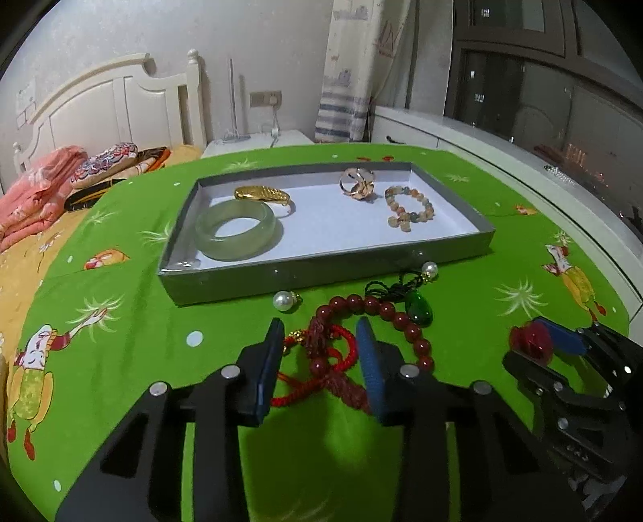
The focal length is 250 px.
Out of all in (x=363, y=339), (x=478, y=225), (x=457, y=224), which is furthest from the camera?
(x=457, y=224)

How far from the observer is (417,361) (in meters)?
0.135

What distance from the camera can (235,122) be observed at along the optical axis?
3.762ft

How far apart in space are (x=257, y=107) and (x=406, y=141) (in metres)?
0.884

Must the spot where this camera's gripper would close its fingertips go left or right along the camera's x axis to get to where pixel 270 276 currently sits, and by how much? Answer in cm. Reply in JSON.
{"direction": "left", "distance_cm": 3.3}

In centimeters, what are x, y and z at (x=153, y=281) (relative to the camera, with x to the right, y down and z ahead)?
(-14.2, 1.5, 17.7)

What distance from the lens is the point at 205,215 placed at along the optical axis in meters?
0.218

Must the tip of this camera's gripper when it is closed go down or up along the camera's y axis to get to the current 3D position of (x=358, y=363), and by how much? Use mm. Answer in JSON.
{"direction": "down", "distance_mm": 24}

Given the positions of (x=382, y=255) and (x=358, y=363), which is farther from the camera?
(x=382, y=255)

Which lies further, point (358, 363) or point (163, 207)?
point (163, 207)

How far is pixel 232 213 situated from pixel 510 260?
11.87 inches

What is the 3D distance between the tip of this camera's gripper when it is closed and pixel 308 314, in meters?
0.034

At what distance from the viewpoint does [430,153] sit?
1.585 feet

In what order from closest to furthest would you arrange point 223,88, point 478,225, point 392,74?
point 478,225
point 392,74
point 223,88

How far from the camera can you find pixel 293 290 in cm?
17.8

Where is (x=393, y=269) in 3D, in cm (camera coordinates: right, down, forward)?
(5.7, 0.4, 18.8)

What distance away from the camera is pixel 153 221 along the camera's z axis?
247 mm

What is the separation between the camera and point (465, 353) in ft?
0.460

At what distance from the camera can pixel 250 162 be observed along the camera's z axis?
0.383 m

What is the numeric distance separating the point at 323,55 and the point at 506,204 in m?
1.296

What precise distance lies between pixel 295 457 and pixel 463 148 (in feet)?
2.171

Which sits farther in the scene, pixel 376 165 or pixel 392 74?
pixel 392 74

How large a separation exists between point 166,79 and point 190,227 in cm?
128.1

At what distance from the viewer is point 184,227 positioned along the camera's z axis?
0.654 feet

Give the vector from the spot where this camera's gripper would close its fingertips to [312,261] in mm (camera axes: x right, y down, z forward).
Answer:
(-5, -37, 31)

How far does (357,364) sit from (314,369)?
0.092 ft

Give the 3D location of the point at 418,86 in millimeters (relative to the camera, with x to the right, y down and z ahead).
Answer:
(424, -774, 816)
